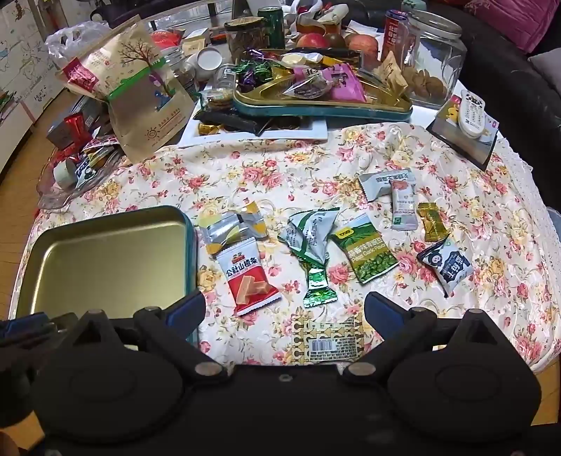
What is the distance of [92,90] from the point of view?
0.883 feet

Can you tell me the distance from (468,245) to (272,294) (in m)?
0.248

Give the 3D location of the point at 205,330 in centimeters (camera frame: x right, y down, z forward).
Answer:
(-8.5, 10.3, 24.8)

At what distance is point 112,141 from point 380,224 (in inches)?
16.82

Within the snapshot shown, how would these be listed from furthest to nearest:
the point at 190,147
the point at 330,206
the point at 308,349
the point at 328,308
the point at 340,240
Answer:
the point at 190,147, the point at 330,206, the point at 340,240, the point at 328,308, the point at 308,349

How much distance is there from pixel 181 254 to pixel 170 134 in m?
0.213

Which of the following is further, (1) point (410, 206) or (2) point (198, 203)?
(2) point (198, 203)

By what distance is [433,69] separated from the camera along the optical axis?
14.12 inches

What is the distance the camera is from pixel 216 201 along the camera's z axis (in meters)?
0.328

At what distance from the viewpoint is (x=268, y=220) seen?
1.020 ft

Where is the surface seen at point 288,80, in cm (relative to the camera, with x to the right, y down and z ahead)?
(0.3, -23.1, 35.8)

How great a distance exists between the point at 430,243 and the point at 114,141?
1.620 ft

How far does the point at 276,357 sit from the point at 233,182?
22.6cm

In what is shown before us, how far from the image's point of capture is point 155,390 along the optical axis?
0.143 ft

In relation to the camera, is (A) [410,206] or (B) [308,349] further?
(A) [410,206]

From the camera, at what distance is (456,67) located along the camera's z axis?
0.336m

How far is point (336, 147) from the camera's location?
35.5 centimetres

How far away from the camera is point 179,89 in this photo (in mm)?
385

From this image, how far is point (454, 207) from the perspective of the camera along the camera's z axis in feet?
1.003

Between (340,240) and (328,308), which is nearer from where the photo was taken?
(328,308)

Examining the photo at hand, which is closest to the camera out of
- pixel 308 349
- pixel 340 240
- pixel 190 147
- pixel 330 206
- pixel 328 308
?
pixel 308 349

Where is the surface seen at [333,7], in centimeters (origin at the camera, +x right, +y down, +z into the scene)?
(13.5, -64.7, 54.5)

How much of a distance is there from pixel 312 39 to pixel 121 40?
38.6 centimetres
